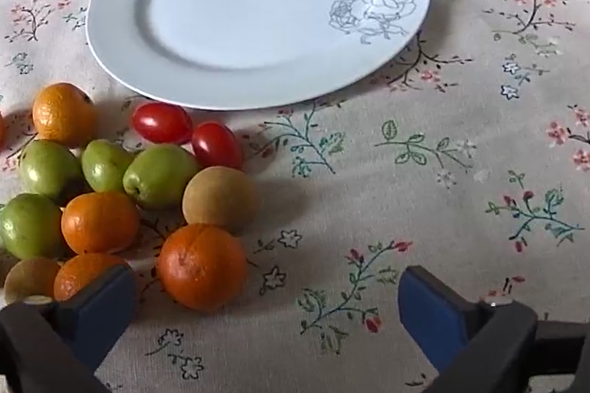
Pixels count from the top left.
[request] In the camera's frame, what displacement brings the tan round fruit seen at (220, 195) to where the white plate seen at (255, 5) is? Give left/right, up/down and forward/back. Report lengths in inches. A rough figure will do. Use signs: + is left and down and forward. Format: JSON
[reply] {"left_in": 0, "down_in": -4, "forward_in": 4}
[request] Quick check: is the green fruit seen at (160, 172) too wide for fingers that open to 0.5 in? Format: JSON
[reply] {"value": true}
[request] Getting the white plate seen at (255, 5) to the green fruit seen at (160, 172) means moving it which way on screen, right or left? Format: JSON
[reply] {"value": "left"}
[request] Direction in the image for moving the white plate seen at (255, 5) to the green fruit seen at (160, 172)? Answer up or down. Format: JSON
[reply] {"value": "down"}
